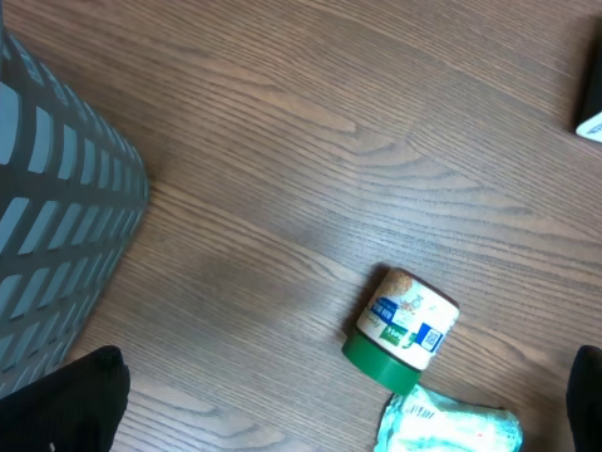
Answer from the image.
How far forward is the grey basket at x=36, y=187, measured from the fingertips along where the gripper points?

approximately 0.075 m

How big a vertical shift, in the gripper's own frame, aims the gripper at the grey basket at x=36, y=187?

up by 0.018 m

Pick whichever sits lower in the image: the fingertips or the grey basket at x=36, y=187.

the fingertips

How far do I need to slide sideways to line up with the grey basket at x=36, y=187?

left by 0.110 m

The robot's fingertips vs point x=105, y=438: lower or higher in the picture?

higher

